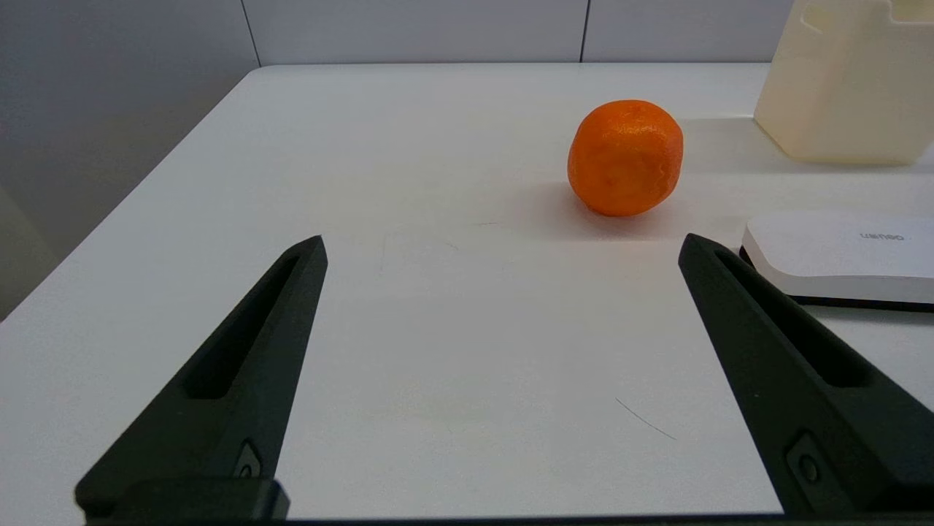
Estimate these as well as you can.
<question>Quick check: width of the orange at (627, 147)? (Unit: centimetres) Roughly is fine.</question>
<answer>about 7cm</answer>
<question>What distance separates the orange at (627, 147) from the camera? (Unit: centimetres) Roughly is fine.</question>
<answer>about 29cm</answer>
